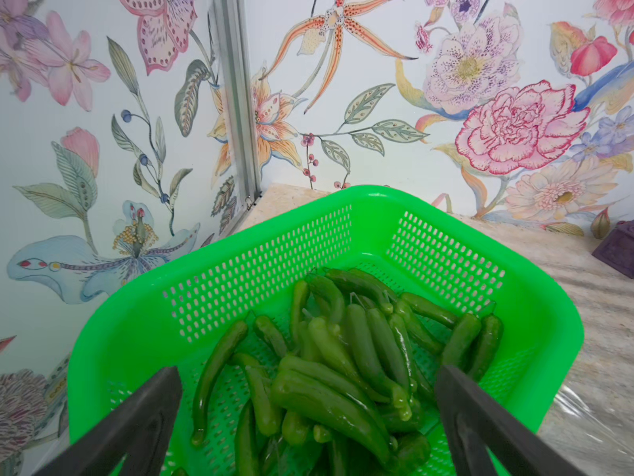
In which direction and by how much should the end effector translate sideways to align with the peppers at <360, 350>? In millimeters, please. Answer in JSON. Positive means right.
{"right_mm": 42}

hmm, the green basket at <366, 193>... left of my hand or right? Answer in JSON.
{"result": "right"}

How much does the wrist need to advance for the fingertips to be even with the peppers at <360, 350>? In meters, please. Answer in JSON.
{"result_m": 0.094}

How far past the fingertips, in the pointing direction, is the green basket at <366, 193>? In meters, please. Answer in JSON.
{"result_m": 0.284}

